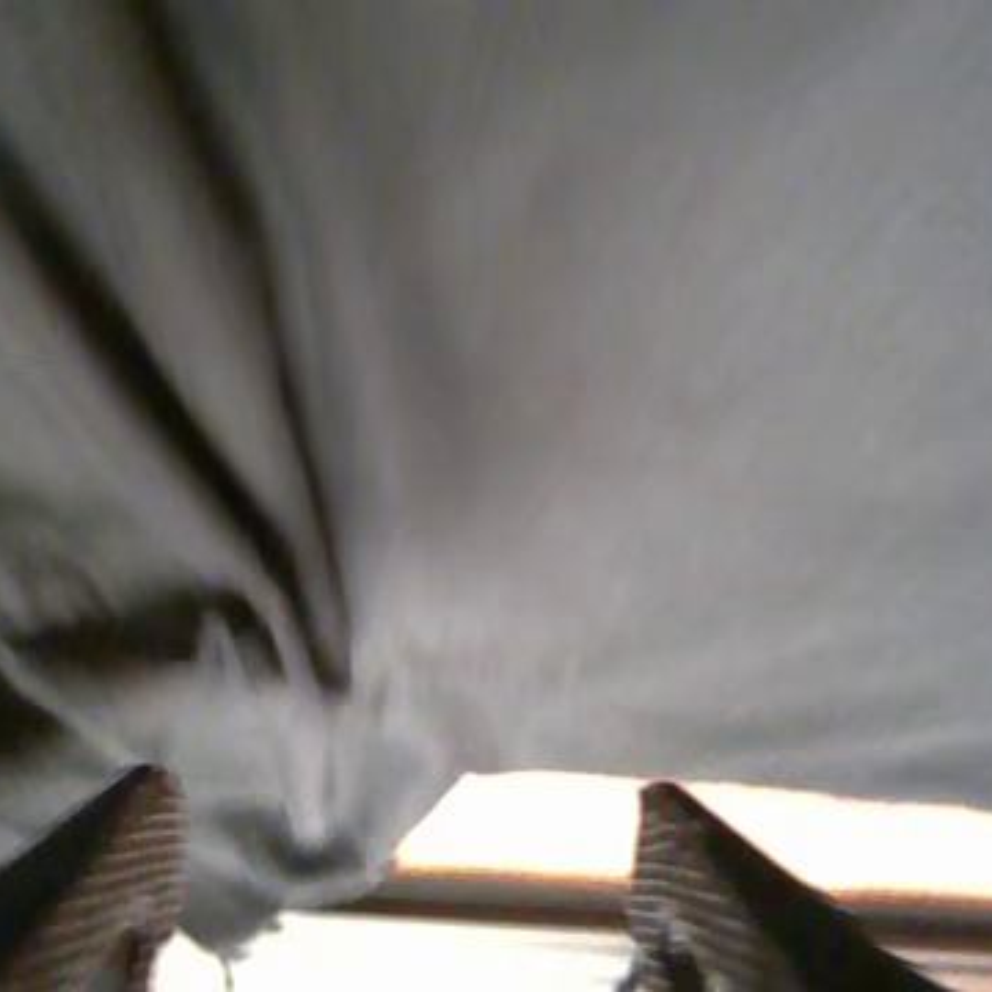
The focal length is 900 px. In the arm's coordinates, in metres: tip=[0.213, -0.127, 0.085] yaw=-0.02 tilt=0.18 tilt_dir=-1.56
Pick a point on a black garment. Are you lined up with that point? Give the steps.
Black garment: at (340, 403)
Where the gripper would land: (408, 384)
Error right in the image ~ -0.013 m
Error up in the image ~ -0.005 m
Image right, in the arm's axes = (cos(yaw), sin(yaw)) = (cos(-0.02), sin(-0.02)) = (1.000, -0.020)
Image up, in the arm's axes = (-sin(yaw), cos(yaw)) = (0.020, 1.000)
Move = error right * image right + error up * image up = -0.013 * (1.000, -0.020) + (-0.005) * (0.020, 1.000) = (-0.013, -0.005) m
New position = tip + move = (0.213, -0.127) + (-0.013, -0.005) = (0.200, -0.132) m
Distance to move = sqrt((-0.013)**2 + (-0.005)**2) = 0.014 m
Lined up (within 0.02 m)? 0.014 < 0.02, so yes
